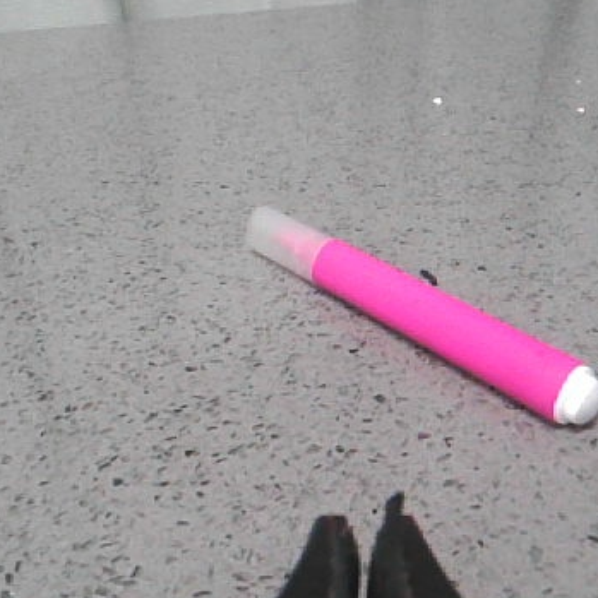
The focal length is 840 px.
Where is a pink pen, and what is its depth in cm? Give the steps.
Position in the image: (427, 314)
Opposite edges: (409, 340), (438, 289)
Apparent span = sqrt((438 - 409)^2 + (340 - 289)^2) = 59 px
Actual span: about 1.6 cm
Distance from the camera = focal length * actual span / apparent span = 840 * 1.6 / 59 = 22.8 cm
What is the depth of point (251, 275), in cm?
27.3
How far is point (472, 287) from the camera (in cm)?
26.1
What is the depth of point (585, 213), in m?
0.297
